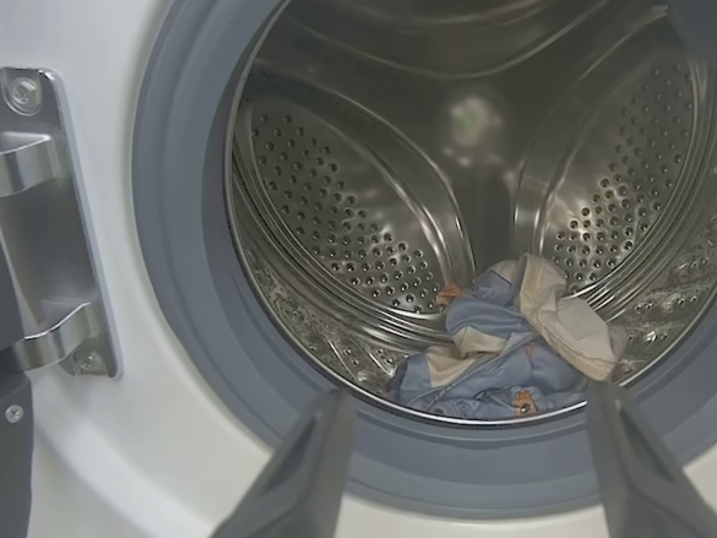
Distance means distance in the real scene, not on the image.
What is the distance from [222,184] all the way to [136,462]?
0.514ft

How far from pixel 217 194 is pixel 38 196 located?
6.9 centimetres

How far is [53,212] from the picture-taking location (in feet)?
0.922

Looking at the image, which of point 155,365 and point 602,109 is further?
point 602,109

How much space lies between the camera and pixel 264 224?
655 mm

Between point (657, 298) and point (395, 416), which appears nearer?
point (395, 416)

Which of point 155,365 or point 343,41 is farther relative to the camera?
point 343,41

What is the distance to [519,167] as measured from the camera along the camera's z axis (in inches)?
23.55

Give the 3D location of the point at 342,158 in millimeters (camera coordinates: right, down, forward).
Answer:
(-12, -109, 631)

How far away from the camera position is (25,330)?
276 mm

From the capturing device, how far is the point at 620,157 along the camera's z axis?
584 millimetres

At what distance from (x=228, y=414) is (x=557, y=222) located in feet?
1.348

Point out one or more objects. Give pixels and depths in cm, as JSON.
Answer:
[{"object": "perforated steel drum", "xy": [338, 199], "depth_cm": 64.5}]

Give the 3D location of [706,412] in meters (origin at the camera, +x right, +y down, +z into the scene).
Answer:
(0.188, 0.077, 0.289)

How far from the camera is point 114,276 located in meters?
0.298

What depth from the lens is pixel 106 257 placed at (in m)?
0.296

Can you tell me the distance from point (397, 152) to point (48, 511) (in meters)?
0.422

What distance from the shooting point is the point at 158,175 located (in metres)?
0.277
